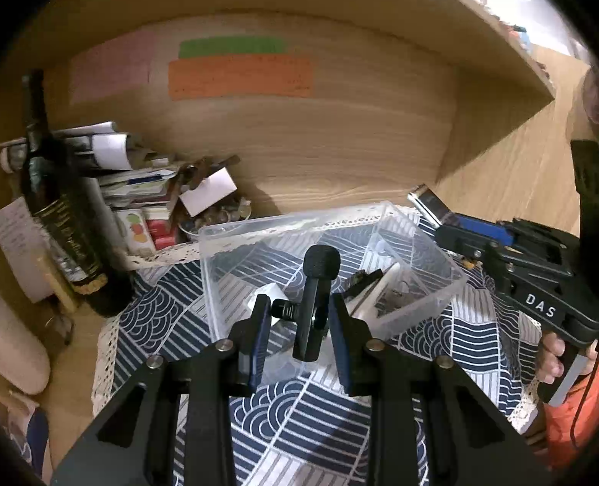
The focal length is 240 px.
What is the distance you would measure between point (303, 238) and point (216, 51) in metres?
0.302

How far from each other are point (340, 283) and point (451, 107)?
42.1 centimetres

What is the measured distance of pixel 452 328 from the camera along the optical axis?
240mm

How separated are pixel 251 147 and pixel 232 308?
0.758ft

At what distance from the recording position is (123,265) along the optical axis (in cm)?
23.8

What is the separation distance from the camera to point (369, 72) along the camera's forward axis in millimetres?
286

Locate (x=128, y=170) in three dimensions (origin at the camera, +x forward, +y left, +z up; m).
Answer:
(0.206, 0.195, 0.083)

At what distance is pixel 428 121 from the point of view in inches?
14.20

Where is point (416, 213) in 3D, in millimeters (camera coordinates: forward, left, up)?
(408, -223, 56)

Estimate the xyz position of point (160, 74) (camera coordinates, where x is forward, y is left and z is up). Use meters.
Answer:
(0.213, 0.189, 0.228)

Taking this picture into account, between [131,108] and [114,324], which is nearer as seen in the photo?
[114,324]

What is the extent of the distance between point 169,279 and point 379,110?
403mm

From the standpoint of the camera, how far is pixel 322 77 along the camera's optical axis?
0.281 m

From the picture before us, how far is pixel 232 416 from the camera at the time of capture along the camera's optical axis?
155 millimetres

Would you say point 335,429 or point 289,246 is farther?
point 289,246

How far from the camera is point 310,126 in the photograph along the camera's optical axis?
12.96 inches

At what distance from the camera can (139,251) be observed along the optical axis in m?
0.253

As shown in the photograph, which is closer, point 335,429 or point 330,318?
point 330,318

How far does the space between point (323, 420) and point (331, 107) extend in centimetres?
39.5

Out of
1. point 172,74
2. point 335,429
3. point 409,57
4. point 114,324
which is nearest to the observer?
point 335,429

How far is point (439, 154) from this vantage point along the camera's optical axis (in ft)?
1.358

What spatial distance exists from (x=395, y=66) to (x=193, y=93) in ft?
1.041

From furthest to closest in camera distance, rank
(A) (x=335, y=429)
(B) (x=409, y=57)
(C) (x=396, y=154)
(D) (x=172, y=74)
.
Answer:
1. (C) (x=396, y=154)
2. (B) (x=409, y=57)
3. (D) (x=172, y=74)
4. (A) (x=335, y=429)
